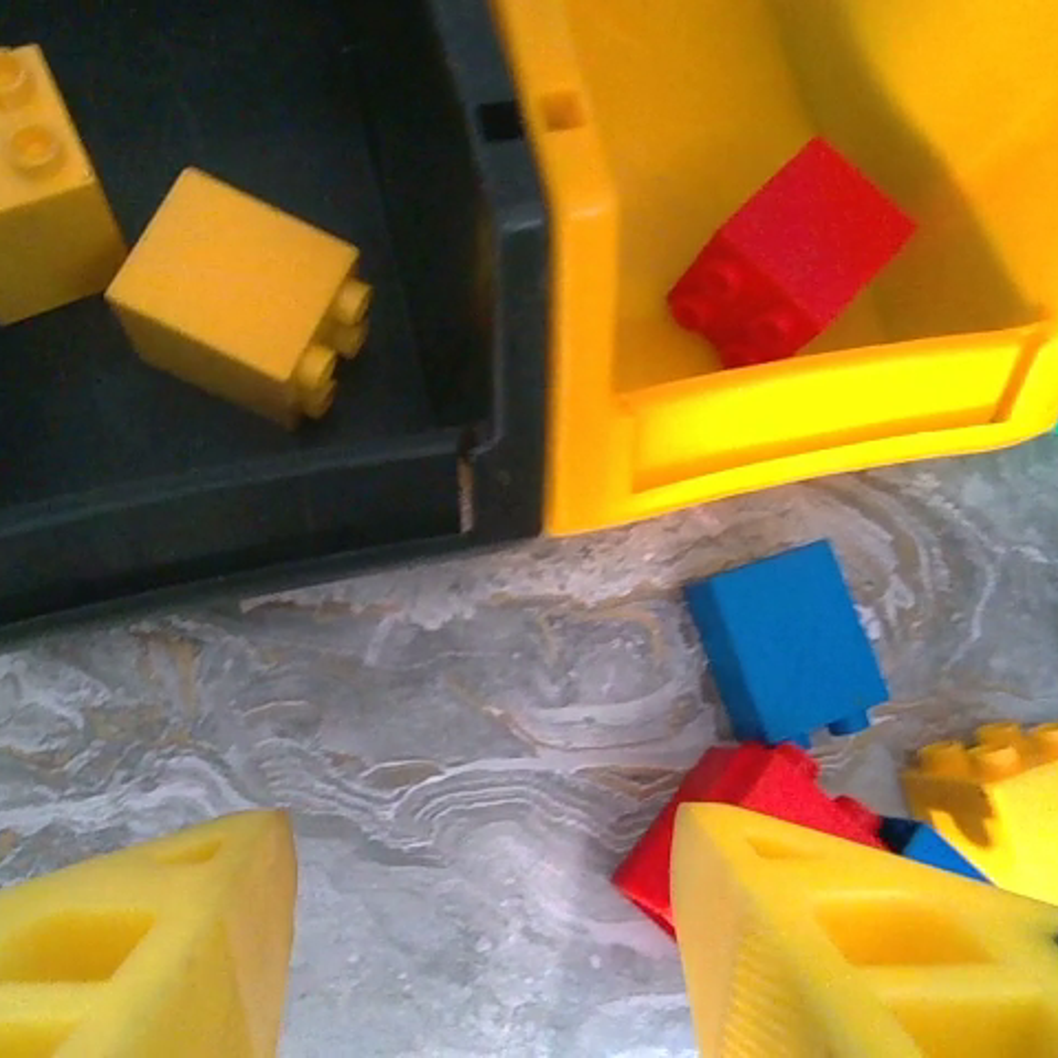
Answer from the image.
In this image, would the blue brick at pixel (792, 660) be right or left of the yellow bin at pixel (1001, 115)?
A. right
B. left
B
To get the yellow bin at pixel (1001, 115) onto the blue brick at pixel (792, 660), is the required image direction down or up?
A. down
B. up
A
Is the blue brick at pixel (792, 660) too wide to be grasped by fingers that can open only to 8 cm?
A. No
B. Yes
A
